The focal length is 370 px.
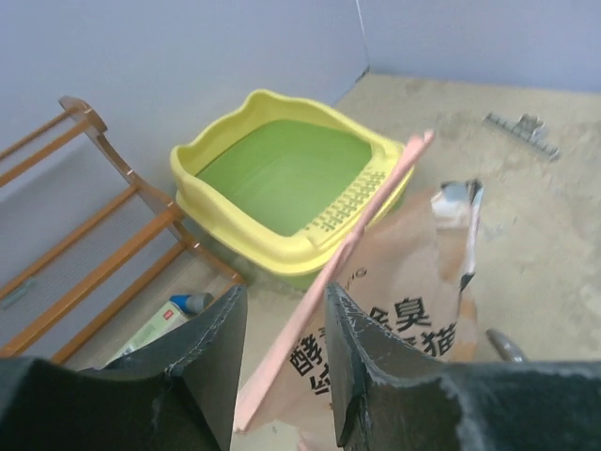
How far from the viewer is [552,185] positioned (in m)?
0.52

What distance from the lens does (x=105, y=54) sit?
0.50m

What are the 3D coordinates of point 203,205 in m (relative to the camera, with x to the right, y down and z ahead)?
(-0.149, -0.034, 0.534)

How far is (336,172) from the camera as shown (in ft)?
2.20

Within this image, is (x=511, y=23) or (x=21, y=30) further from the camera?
(x=511, y=23)

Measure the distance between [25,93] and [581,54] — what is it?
2.769 ft

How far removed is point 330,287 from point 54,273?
52.3cm

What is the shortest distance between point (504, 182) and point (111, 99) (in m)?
0.59

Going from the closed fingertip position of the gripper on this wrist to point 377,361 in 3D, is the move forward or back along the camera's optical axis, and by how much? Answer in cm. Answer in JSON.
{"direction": "back", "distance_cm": 7.5}

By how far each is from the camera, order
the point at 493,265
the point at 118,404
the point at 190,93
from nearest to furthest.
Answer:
the point at 118,404, the point at 493,265, the point at 190,93

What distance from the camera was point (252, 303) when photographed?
54.3cm

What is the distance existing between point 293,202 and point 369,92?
1.205ft

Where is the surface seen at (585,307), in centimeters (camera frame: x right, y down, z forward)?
(30.8, 8.7, 39.7)

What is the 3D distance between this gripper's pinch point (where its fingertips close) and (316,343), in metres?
0.11

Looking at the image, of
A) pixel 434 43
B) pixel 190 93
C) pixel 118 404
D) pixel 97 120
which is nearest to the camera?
pixel 118 404

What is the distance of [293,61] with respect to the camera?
0.75 meters

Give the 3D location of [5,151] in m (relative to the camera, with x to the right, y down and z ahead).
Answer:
(-0.362, -0.093, 0.436)

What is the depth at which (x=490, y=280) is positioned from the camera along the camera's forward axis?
0.45 meters

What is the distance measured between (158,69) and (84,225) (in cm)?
26.2

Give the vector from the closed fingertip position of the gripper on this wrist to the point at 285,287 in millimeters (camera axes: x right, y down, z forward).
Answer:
(-22, 62, 396)

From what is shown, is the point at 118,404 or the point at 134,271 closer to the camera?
the point at 118,404

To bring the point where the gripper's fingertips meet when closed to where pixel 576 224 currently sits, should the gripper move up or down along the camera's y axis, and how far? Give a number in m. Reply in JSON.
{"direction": "up", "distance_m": 0.031}

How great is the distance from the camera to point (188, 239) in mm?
576

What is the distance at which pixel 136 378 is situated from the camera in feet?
0.19

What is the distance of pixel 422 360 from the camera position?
74 millimetres

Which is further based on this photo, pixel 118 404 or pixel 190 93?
pixel 190 93

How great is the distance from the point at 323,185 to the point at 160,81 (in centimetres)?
31.6
